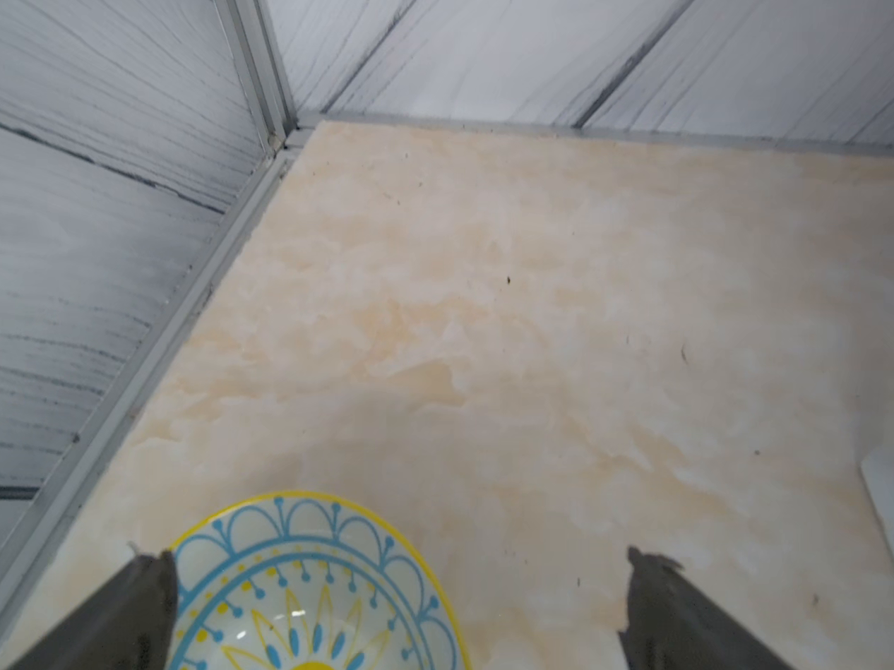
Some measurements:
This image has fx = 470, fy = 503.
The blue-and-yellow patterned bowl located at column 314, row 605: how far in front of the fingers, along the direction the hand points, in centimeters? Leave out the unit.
4.6

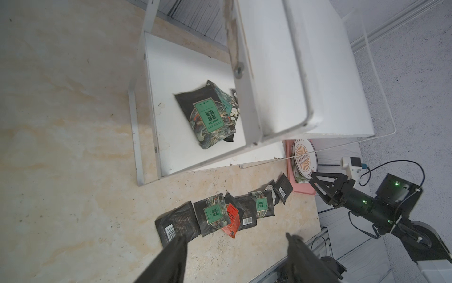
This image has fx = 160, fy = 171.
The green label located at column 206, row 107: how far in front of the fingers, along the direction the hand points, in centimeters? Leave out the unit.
19.4

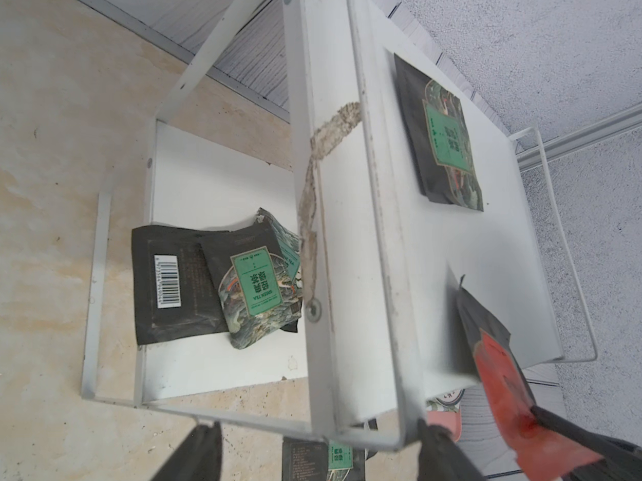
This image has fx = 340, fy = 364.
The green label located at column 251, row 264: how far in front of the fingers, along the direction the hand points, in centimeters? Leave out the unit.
18.6

